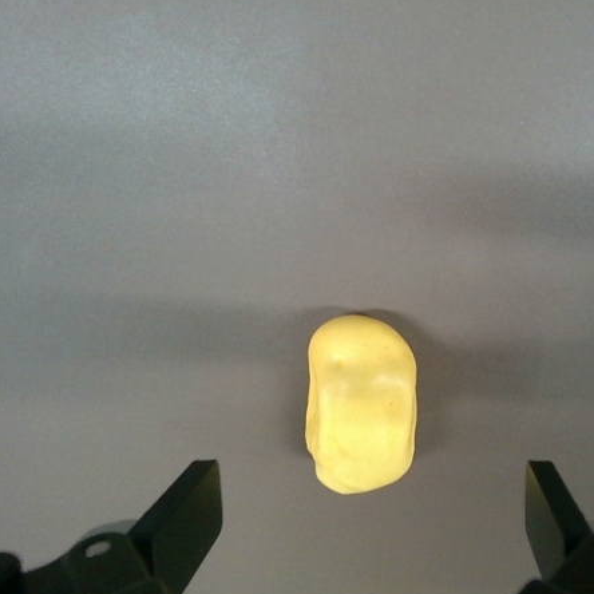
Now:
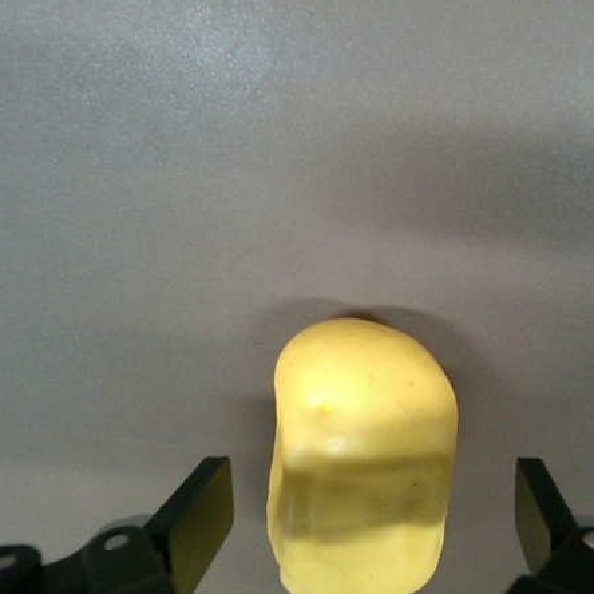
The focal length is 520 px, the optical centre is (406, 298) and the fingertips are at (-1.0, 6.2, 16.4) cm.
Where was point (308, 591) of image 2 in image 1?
[333, 477]
